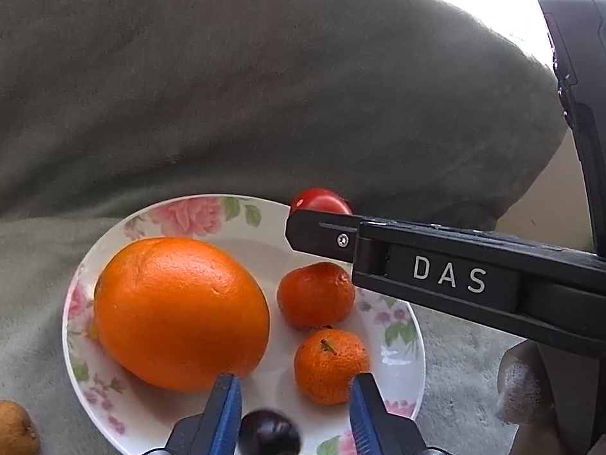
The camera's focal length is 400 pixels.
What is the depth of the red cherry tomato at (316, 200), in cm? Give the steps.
Real size ≈ 2.4 cm
Opposite edges: (294, 200), (346, 201)
Size in pixels = √((346 − 294)² + (201 − 200)²) = 52 px
Depth = focal length × real size / size in pixels = 400 × 2.4 / 52 = 18.5 cm
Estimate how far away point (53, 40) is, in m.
0.163
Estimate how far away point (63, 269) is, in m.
0.196
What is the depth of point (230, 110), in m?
0.240
